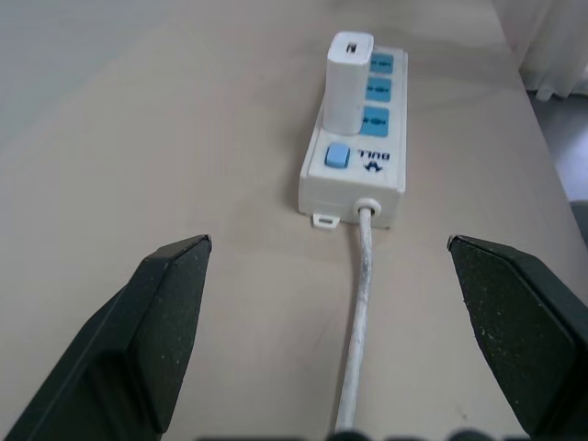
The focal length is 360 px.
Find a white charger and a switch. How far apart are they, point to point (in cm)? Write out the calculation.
White charger: pixel (349, 69), depth: about 17.9 cm
Switch: pixel (338, 156), depth: about 19.5 cm
Offset across the image: about 4.1 cm
Depth offset = 19.5 - 17.9 = 1.6 cm
Distance = sqrt(offset across the image^2 + depth offset^2) = sqrt(4.1^2 + 1.6^2) = 4.4 cm
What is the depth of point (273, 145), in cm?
25.0
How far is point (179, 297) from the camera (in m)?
0.076
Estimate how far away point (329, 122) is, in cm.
20.8
